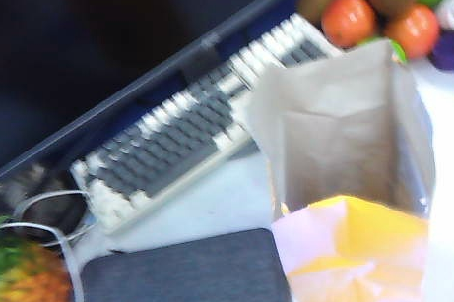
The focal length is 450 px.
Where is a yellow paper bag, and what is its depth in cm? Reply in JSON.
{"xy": [353, 252], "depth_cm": 30.2}
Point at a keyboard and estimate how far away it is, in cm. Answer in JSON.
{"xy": [190, 133], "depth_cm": 66.5}
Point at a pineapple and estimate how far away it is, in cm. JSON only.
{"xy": [7, 273], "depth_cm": 50.6}
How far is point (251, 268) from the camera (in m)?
0.533
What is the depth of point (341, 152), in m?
0.439
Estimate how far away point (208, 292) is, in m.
0.531
